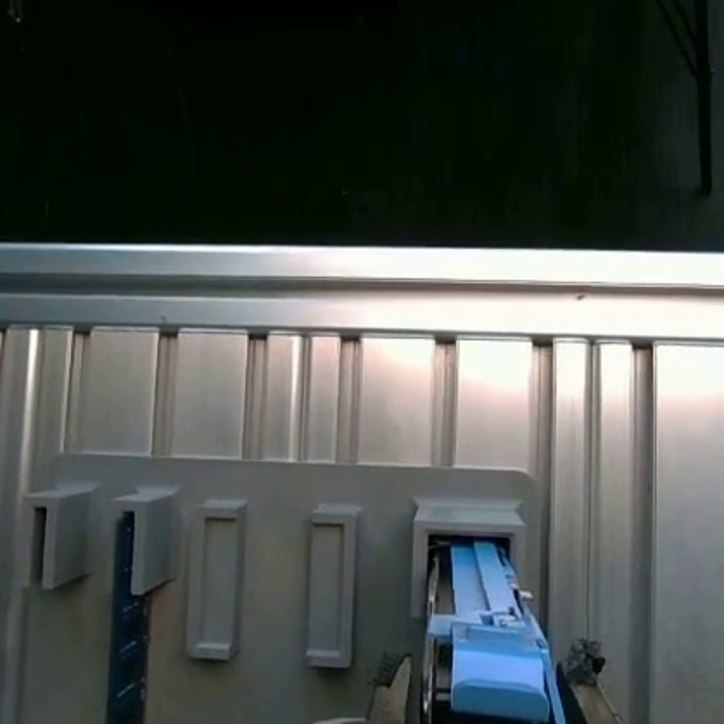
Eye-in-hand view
The estimated depth of the grey slot holder @ x=334, y=522 from the camera is 26 cm.
The grey slot holder @ x=334, y=522 has a width of 2 cm.
The longest side of the grey slot holder @ x=334, y=522 is approximately 6 cm.
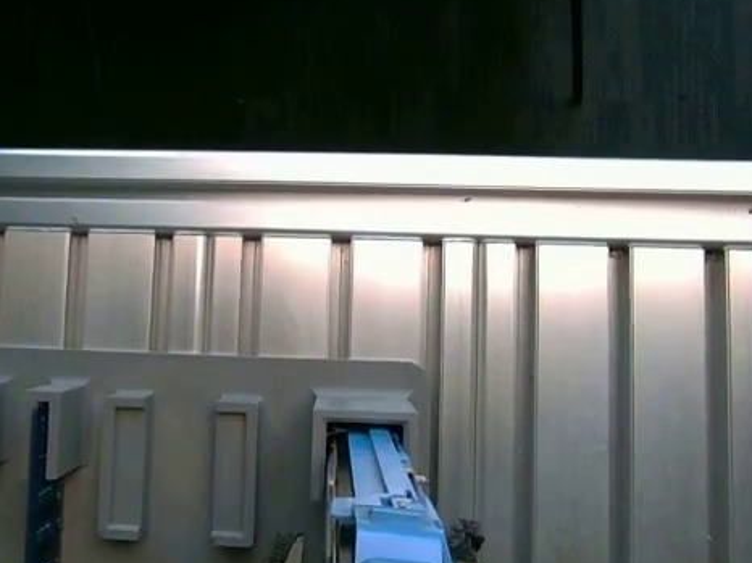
The estimated depth of the grey slot holder @ x=234, y=465 from the camera is 26 cm.
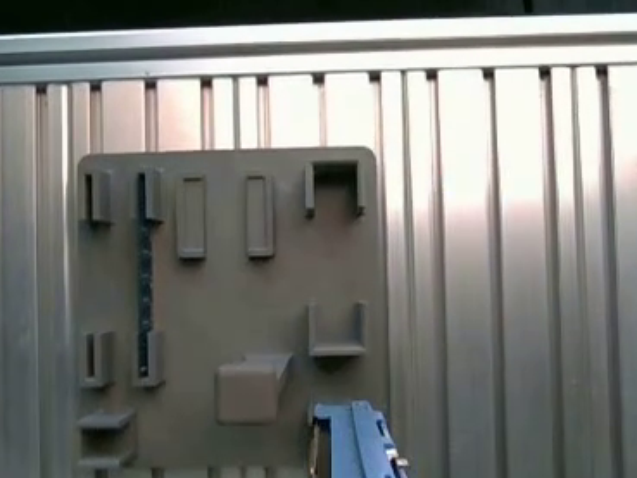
The estimated depth of the grey slot holder @ x=176, y=399 from the camera is 47 cm.
